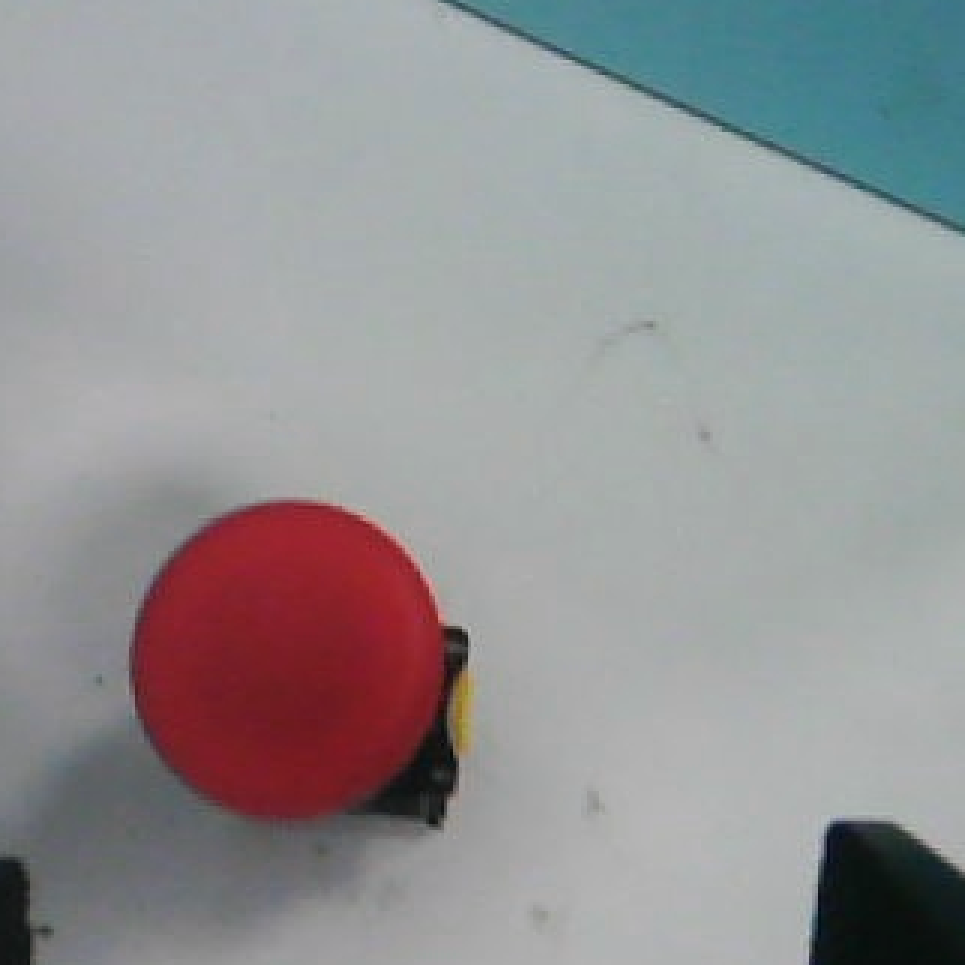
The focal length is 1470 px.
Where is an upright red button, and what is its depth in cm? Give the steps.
Location: (289, 663)
Opposite edges: (296, 820), (303, 502)
Size in the image = sqrt((303 - 296)^2 + (820 - 502)^2) = 318 px
Physical size ≈ 4.0 cm
Distance from the camera = focal length * physical size / size in the image = 1470 * 4.0 / 318 = 18.5 cm
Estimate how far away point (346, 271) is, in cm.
27.6
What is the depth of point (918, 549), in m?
0.258
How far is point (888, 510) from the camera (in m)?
0.260
